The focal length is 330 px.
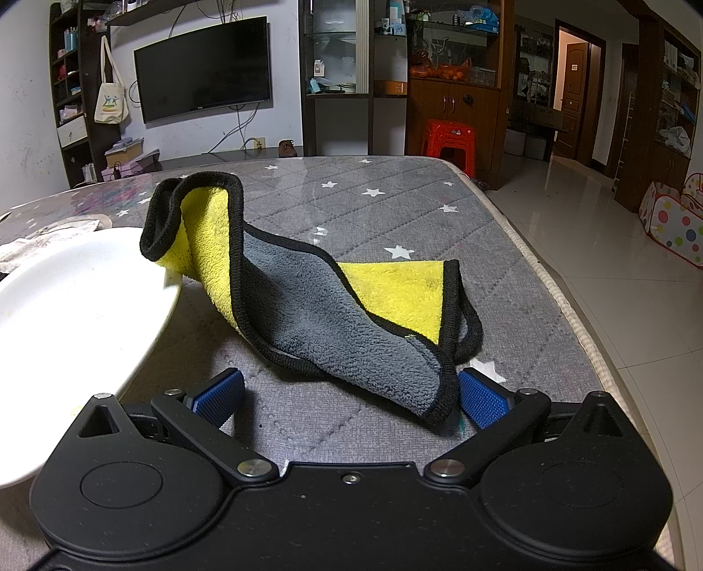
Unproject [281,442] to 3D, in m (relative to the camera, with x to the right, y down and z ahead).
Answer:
(-0.032, 0.068, 0.134)

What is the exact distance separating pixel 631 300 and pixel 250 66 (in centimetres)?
275.9

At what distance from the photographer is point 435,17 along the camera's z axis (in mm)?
1674

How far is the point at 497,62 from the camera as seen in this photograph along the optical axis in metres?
1.807

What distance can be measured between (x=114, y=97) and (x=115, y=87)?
8.6 centimetres

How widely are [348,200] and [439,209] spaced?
0.329 ft

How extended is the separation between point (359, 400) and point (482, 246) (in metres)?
0.191

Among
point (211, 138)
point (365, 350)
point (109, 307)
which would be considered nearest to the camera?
point (365, 350)

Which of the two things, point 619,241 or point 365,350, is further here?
point 619,241

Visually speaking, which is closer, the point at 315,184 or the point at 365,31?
the point at 315,184

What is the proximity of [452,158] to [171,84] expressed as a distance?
210.2cm

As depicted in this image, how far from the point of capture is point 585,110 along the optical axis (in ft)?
11.149

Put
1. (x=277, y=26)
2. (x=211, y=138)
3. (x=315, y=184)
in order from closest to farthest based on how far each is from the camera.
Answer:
(x=315, y=184), (x=277, y=26), (x=211, y=138)

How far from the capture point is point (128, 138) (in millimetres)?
2014

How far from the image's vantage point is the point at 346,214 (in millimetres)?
326

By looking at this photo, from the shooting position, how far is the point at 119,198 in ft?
1.378

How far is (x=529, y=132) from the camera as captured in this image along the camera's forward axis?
10.584 ft

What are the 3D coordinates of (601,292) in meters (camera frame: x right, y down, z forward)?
(1.287, 0.005, 1.341)

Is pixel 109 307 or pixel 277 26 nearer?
pixel 109 307

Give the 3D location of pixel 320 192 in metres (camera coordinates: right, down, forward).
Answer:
(-0.039, -0.117, 0.378)

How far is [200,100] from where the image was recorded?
1.919 m

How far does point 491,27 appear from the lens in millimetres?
1640

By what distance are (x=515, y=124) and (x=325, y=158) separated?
148.30 inches
